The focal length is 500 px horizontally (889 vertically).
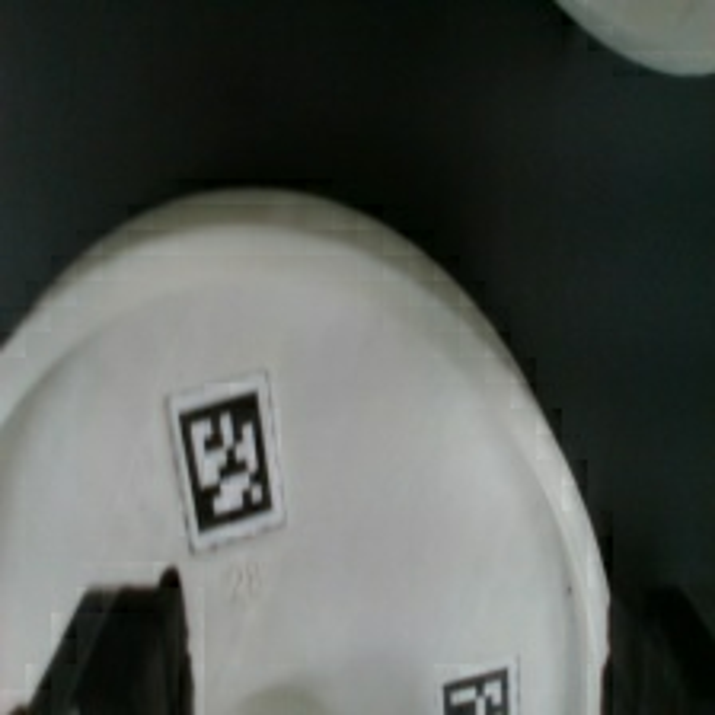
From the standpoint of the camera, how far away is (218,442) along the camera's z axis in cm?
13.1

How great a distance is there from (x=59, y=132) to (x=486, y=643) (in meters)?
0.138

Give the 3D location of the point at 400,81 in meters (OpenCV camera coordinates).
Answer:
(0.009, -0.036, 0.118)

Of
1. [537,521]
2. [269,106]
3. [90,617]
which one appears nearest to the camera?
[90,617]

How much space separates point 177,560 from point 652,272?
0.441 feet

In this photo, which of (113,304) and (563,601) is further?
(563,601)

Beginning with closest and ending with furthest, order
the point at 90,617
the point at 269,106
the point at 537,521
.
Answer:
the point at 90,617 → the point at 269,106 → the point at 537,521

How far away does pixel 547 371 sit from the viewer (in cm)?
13.8

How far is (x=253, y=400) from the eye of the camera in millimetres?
129

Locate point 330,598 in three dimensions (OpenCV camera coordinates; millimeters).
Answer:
(-9, 40, 144)

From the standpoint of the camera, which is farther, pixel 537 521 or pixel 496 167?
pixel 537 521

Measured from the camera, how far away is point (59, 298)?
11.9 cm

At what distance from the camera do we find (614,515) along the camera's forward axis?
150 millimetres

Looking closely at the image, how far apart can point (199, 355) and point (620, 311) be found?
0.361 ft

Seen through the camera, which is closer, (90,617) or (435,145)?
(90,617)

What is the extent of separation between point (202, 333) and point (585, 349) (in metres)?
0.101

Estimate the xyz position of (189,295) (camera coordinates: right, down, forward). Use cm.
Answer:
(-4.1, -0.8, 12.1)

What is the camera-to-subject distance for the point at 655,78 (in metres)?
0.123

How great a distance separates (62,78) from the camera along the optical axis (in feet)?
0.370

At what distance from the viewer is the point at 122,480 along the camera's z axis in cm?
13.1

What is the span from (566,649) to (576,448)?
0.129ft

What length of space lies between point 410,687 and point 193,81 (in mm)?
114

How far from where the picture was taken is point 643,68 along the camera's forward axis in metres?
0.122
